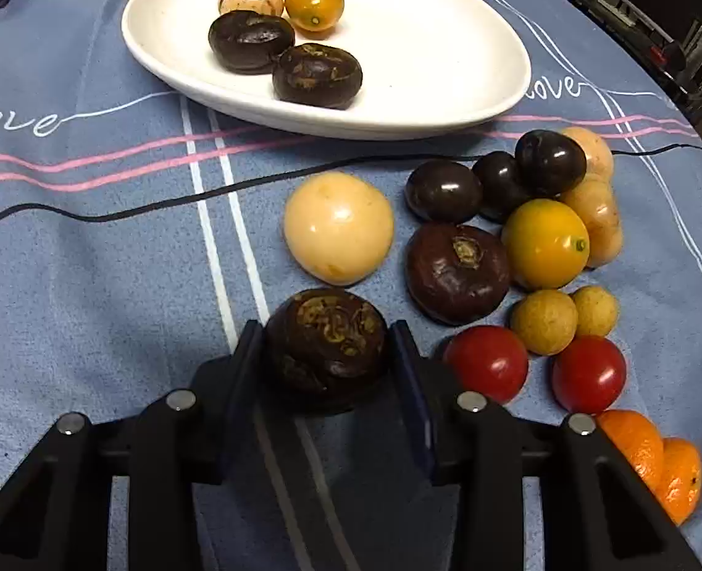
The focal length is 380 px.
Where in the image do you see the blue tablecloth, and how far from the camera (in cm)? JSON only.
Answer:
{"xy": [16, 273], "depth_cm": 10.7}

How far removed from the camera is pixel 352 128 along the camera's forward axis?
0.441 feet

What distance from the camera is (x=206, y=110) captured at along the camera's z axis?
165 millimetres

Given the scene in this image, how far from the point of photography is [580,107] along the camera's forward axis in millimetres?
232

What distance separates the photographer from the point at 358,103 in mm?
174

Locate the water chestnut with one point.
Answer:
(326, 348)

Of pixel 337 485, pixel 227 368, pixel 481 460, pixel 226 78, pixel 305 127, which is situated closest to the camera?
pixel 481 460

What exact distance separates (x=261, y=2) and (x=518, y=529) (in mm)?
248

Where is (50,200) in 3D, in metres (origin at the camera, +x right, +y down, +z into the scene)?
(-0.128, -0.032, 0.122)

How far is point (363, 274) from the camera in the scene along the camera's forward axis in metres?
0.13

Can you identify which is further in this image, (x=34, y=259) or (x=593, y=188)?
(x=593, y=188)

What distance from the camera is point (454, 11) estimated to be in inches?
9.01

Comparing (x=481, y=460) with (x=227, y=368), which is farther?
(x=227, y=368)

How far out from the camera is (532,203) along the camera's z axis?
0.14 meters

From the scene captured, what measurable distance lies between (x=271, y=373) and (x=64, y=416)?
0.06m

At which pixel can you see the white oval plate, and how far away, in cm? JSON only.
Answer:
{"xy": [449, 26], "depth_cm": 22.8}

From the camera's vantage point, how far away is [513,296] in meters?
0.15

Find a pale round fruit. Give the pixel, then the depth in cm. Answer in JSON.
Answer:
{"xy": [338, 228], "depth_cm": 12.0}

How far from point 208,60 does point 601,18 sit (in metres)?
1.12

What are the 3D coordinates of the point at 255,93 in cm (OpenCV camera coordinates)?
(-4.6, -9.4, 16.5)
